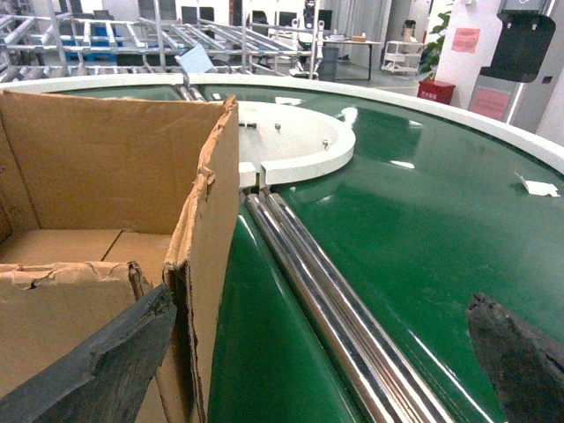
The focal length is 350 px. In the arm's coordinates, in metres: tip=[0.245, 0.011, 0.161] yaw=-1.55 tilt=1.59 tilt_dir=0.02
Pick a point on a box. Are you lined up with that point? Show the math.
Box: at (115, 185)
Going straight down, the gripper lands: below the image
Offset right in the image ≈ -0.233 m
Offset up in the image ≈ 0.345 m
Image right, in the arm's axes = (cos(yaw), sin(yaw)) = (cos(-1.55), sin(-1.55)) = (0.021, -1.000)
Image up, in the arm's axes = (-sin(yaw), cos(yaw)) = (1.000, 0.021)
Move = offset right × image right + offset up × image up = -0.233 × (0.021, -1.000) + 0.345 × (1.000, 0.021) = (0.340, 0.240) m
New position = tip + move = (0.245, 0.011) + (0.340, 0.240) = (0.585, 0.251) m
Length of the move = √(0.340² + 0.240²) = 0.416 m
Lined up (within 0.02 m)? 0.416 ≥ 0.02, so no
